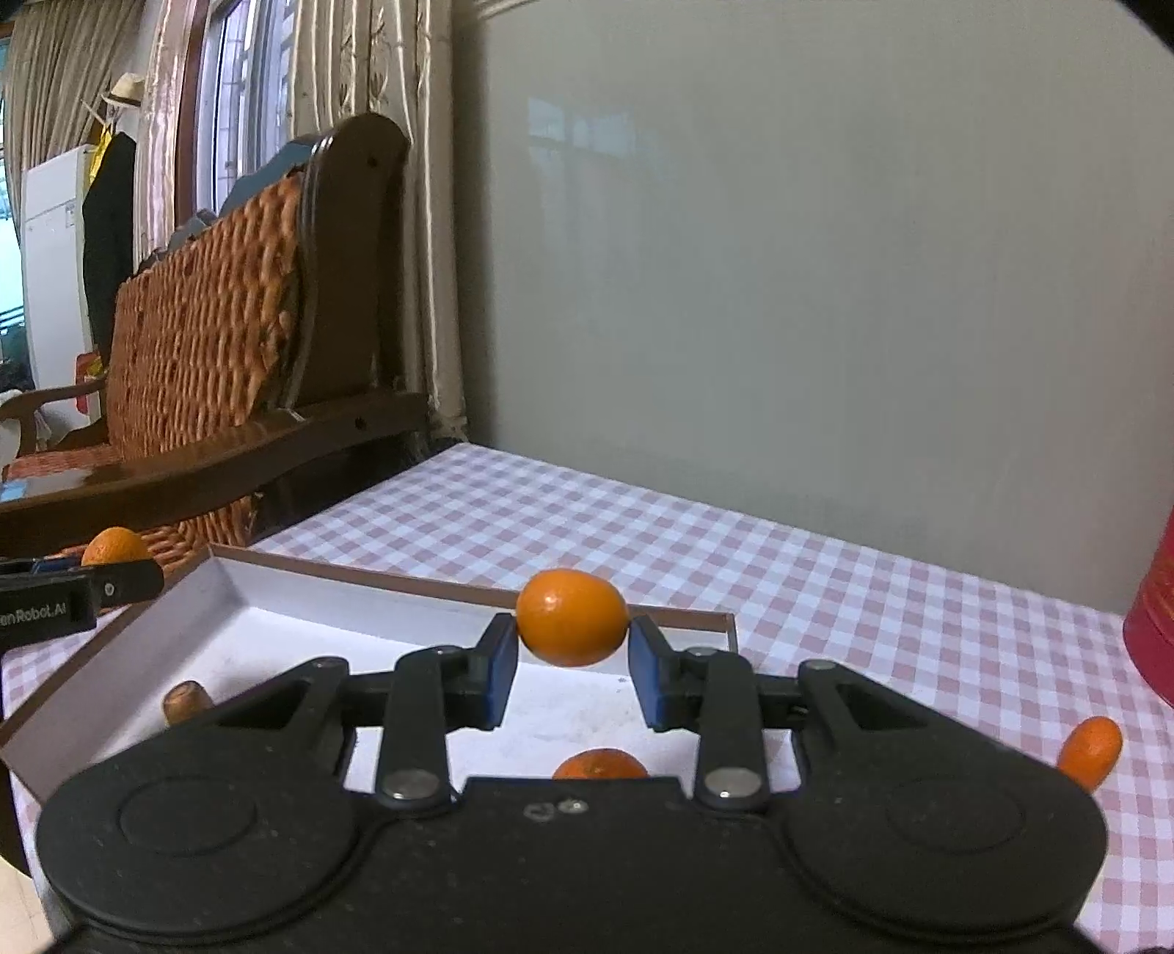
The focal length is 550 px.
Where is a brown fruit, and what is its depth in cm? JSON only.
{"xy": [185, 700], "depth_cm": 19.7}
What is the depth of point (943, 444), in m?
0.36
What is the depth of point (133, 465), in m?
0.36
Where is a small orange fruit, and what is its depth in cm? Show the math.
Location: (572, 617)
Edges: (516, 617), (628, 617)
Apparent span = 628 - 516 = 112 px
Real span ≈ 2.8 cm
Depth = focal length · real span / apparent span = 550 · 2.8 / 112 = 13.8 cm
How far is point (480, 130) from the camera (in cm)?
50.8
